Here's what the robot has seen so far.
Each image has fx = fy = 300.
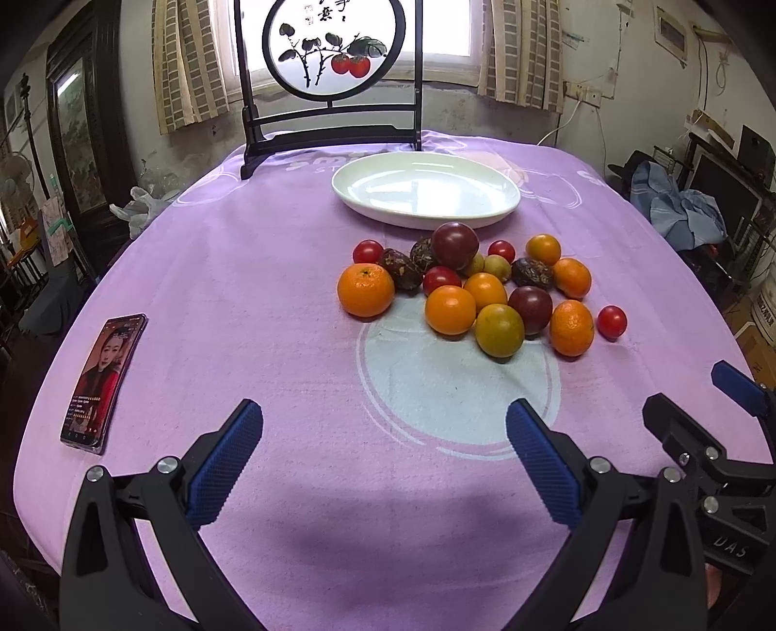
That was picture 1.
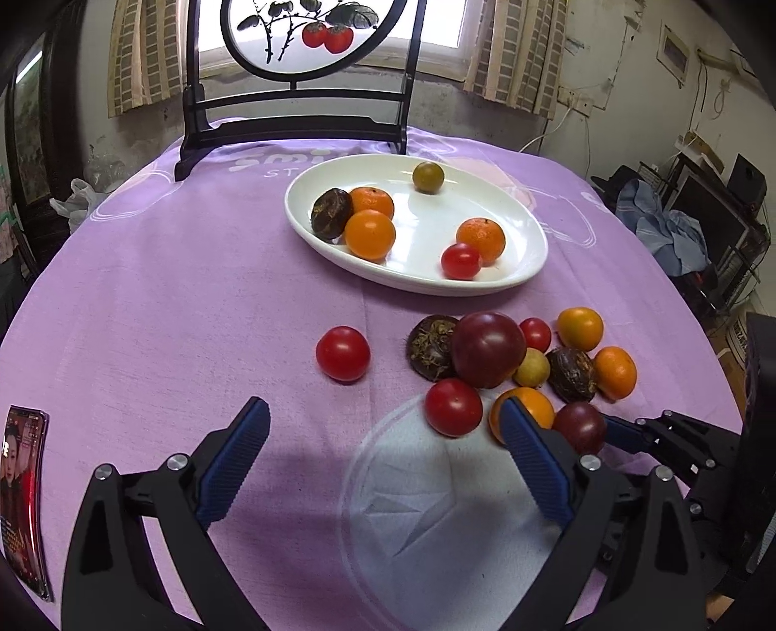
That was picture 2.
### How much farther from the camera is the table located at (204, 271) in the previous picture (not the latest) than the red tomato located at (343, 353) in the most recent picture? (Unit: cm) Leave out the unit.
14

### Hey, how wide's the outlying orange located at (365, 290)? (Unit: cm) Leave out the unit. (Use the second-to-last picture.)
5

